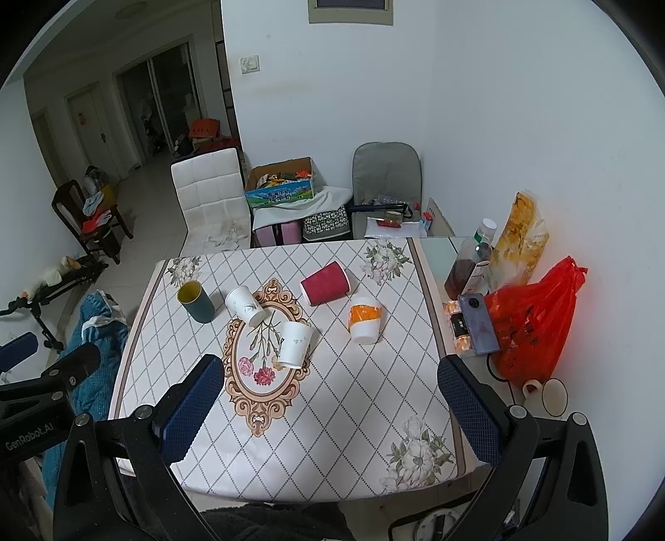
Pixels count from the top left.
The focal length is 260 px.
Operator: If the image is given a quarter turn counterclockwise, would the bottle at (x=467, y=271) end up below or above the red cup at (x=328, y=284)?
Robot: above
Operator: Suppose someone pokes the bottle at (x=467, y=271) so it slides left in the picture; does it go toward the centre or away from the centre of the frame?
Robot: toward the centre
